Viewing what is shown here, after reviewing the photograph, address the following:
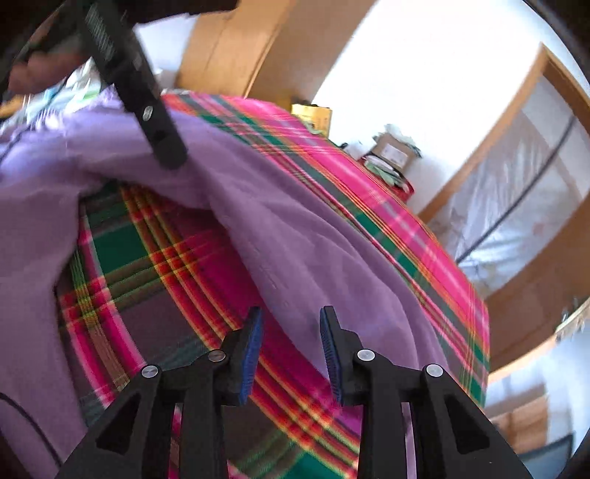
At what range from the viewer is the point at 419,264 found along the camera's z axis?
0.997 ft

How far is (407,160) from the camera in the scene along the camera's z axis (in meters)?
0.972

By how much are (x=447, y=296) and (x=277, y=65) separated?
1.164m

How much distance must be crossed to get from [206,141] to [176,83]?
156.3cm

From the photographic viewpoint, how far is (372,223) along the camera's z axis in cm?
31.3

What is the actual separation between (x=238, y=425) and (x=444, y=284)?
13.76 inches

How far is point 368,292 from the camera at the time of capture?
0.524ft

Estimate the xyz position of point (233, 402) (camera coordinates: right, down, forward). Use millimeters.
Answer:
(-20, 50, 62)

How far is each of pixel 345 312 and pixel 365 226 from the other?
17.7 cm

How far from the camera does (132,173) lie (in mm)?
151

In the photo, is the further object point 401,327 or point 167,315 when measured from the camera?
point 401,327

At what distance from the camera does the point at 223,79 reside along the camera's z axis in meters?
0.886

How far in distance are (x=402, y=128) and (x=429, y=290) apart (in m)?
1.112

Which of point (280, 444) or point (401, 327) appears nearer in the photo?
point (280, 444)

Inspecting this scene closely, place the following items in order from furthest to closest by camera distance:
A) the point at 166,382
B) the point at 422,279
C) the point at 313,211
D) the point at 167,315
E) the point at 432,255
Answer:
the point at 432,255, the point at 422,279, the point at 313,211, the point at 167,315, the point at 166,382

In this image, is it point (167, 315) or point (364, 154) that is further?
point (364, 154)

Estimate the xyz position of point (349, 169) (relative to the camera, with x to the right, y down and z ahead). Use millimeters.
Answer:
(108, -164, 415)

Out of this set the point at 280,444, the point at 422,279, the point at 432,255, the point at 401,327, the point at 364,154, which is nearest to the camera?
the point at 280,444

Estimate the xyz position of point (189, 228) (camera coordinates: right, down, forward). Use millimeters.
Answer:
(-84, -20, 169)

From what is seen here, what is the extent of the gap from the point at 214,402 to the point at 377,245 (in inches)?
10.42

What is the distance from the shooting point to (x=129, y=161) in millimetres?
146

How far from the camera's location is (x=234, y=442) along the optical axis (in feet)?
0.293

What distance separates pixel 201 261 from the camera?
0.514ft
